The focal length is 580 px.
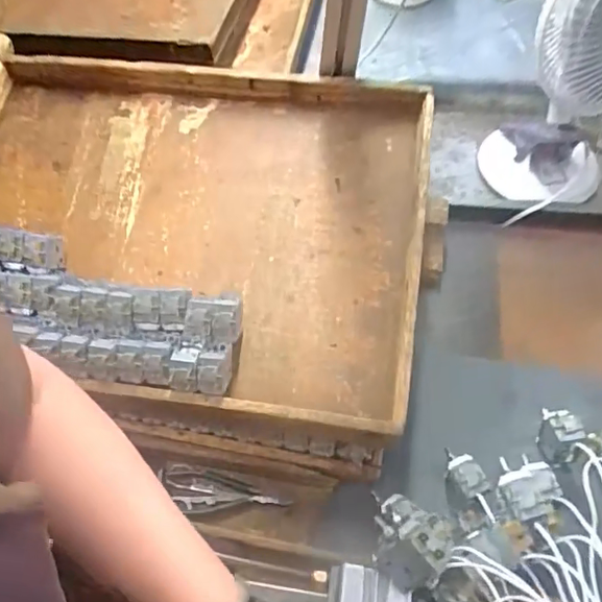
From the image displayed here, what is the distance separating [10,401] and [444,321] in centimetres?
50.6

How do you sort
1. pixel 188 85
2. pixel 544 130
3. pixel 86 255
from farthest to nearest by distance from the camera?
pixel 544 130, pixel 188 85, pixel 86 255

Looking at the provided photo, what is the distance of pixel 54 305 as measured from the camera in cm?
51.9

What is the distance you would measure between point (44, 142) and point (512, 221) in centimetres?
57.4

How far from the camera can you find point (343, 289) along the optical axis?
23.33 inches

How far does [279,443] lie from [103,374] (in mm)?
176

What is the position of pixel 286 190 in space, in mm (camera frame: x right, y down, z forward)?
(-19, -112, 649)

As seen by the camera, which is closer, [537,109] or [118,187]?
[118,187]

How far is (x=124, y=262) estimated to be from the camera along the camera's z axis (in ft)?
1.97

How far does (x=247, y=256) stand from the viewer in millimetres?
613

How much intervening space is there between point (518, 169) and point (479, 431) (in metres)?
0.41

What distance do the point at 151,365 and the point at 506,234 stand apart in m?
0.51

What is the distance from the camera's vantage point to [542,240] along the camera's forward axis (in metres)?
0.80

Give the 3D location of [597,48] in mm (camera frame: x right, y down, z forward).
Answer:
(311, -261, 723)

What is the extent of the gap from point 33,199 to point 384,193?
1.245ft

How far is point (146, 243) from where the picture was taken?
60.9cm

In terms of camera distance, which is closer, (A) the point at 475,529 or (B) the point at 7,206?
(A) the point at 475,529

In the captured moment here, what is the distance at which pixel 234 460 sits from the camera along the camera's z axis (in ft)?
1.78

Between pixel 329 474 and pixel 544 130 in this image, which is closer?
pixel 329 474

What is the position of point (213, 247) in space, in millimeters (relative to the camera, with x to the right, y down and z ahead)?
(-93, -52, 619)

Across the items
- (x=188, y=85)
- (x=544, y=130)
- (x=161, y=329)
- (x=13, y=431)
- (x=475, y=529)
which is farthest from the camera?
(x=544, y=130)

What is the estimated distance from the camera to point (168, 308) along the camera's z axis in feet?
1.70

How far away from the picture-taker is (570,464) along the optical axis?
1.879 ft
